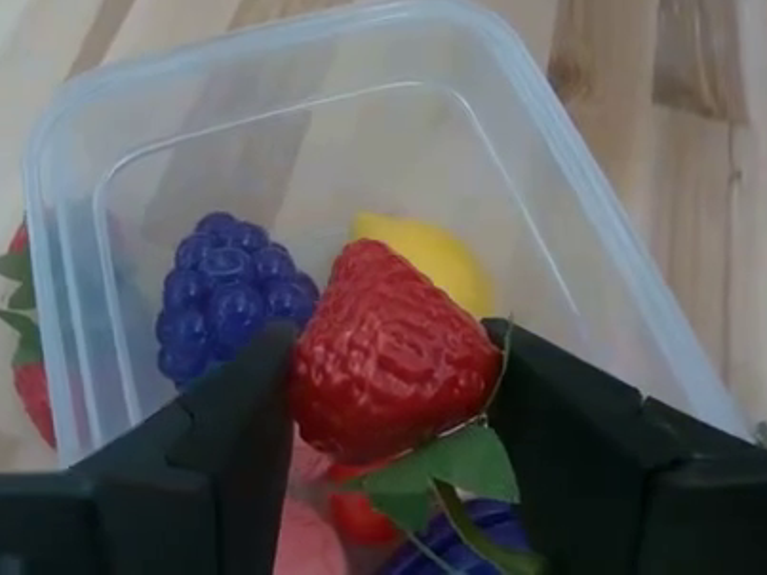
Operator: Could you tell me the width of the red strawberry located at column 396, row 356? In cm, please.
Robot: 2.7 cm.
